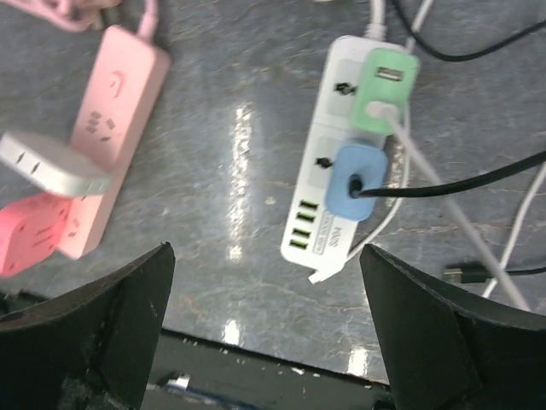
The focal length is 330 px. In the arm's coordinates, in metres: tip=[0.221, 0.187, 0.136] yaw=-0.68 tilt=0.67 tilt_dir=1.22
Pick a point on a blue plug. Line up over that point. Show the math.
Blue plug: at (363, 161)
Going straight down, the gripper lands at: (301, 204)
Error right in the image ≈ 0.039 m
Error up in the image ≈ 0.036 m
Image right, in the arm's axes = (cos(yaw), sin(yaw)) = (cos(-0.68), sin(-0.68)) = (0.778, -0.629)
Image up, in the arm's axes = (-sin(yaw), cos(yaw)) = (0.629, 0.778)
Move = error right × image right + error up × image up = 0.039 × (0.778, -0.629) + 0.036 × (0.629, 0.778) = (0.053, 0.003) m
Target = tip + move = (0.221, 0.187) + (0.053, 0.003) = (0.274, 0.190) m
Length of the move = √(0.053² + 0.003²) = 0.053 m
Lined up to begin with (within 0.02 m)? 0.053 ≥ 0.02, so no
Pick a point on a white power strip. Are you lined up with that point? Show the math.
White power strip: at (317, 238)
Going straight down, the gripper lands at: (301, 204)
Error right in the image ≈ 0.012 m
Error up in the image ≈ -0.025 m
Image right, in the arm's axes = (cos(yaw), sin(yaw)) = (cos(-0.68), sin(-0.68)) = (0.778, -0.629)
Image up, in the arm's axes = (-sin(yaw), cos(yaw)) = (0.629, 0.778)
Move = error right × image right + error up × image up = 0.012 × (0.778, -0.629) + (-0.025) × (0.629, 0.778) = (-0.006, -0.027) m
Target = tip + move = (0.221, 0.187) + (-0.006, -0.027) = (0.215, 0.160) m
Length of the move = √((-0.006)² + (-0.027)²) = 0.028 m
Lined up (within 0.02 m)? 0.028 ≥ 0.02, so no
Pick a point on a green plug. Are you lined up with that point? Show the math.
Green plug: at (391, 70)
Going straight down, the gripper lands at: (301, 204)
Error right in the image ≈ 0.050 m
Error up in the image ≈ 0.081 m
Image right, in the arm's axes = (cos(yaw), sin(yaw)) = (cos(-0.68), sin(-0.68)) = (0.778, -0.629)
Image up, in the arm's axes = (-sin(yaw), cos(yaw)) = (0.629, 0.778)
Move = error right × image right + error up × image up = 0.050 × (0.778, -0.629) + 0.081 × (0.629, 0.778) = (0.090, 0.032) m
Target = tip + move = (0.221, 0.187) + (0.090, 0.032) = (0.311, 0.219) m
Length of the move = √(0.090² + 0.032²) = 0.096 m
Lined up (within 0.02 m)? 0.096 ≥ 0.02, so no
